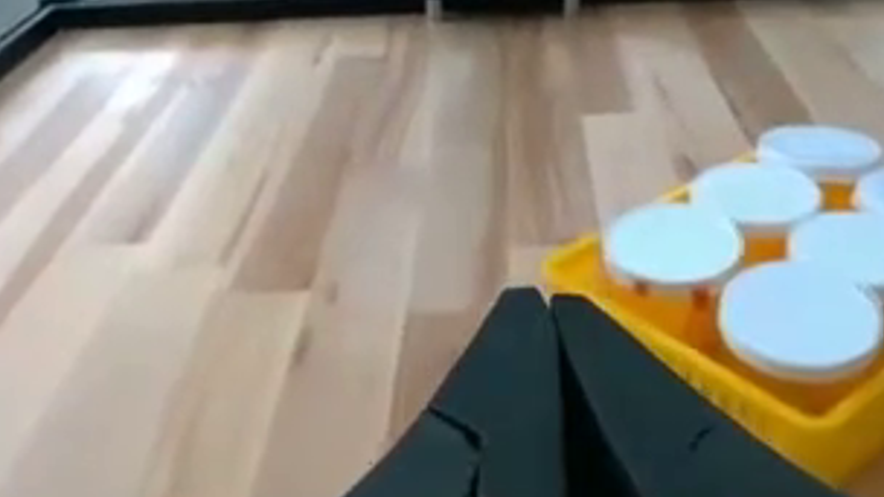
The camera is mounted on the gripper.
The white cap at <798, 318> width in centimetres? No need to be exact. Looks like 5 cm.
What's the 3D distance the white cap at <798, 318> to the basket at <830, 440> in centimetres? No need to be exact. About 4 cm, straight-line.
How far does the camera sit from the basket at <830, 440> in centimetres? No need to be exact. 27 cm or so.
